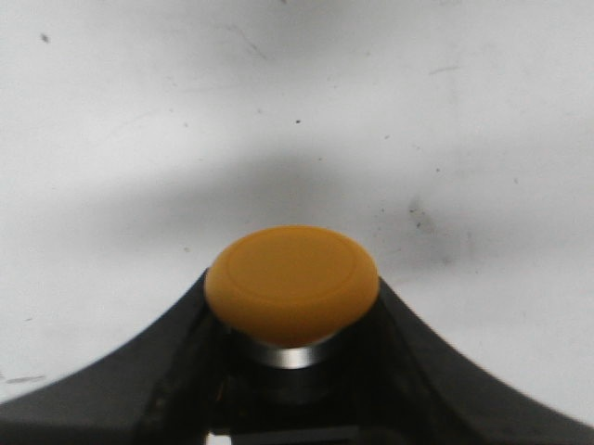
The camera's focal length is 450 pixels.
* **farthest of pixel <30, 76> and pixel <471, 401>:** Pixel <30, 76>
* **pixel <234, 197> camera range:** 16.6 cm
* **camera distance pixel <490, 331> minus pixel <259, 301>:** 9.5 cm
* **estimated depth of pixel <451, 282>:** 17.9 cm
* **viewer distance to pixel <72, 164>:** 16.0 cm
